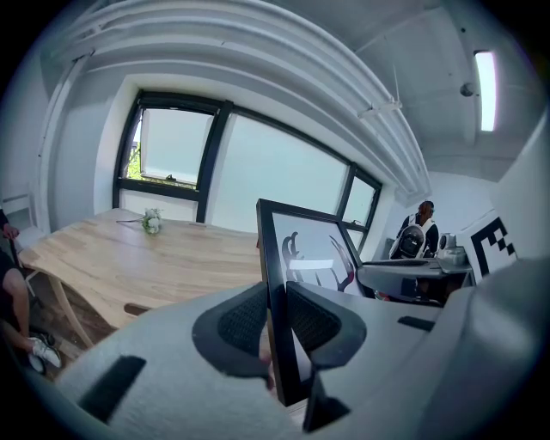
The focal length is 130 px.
How much farther from the camera is point (250, 214) than point (210, 178)? Give it in mm.
304 millimetres
How much farther from the camera is point (198, 192) than point (317, 295)? Give it in mm.
938 millimetres
Depth of point (253, 190) from the viewer? Give it in mm.
1260 millimetres
How far is point (186, 152) from me, looking through this camera? Give it in mm.
1007 millimetres
Point (250, 214) to point (317, 295), how far? Give it in mm.
1265 millimetres
What distance is there between point (211, 113) and point (210, 178)? Give it in mm.
600 millimetres
depth from camera for point (211, 113)
Give it in mm.
883 millimetres
